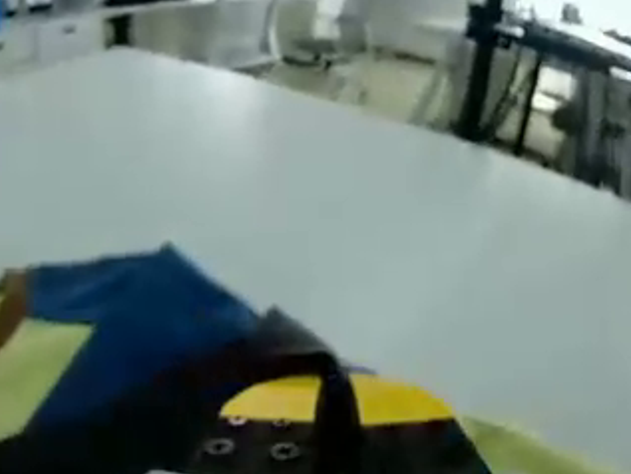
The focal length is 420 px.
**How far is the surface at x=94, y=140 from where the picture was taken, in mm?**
About 395 mm

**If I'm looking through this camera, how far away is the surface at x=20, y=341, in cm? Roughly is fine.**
About 18 cm

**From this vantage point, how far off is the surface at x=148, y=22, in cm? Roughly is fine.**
About 249 cm

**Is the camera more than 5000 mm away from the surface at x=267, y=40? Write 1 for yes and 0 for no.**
0

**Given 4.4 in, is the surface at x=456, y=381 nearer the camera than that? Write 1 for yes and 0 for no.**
0

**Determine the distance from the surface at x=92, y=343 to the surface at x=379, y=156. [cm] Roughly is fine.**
About 30 cm

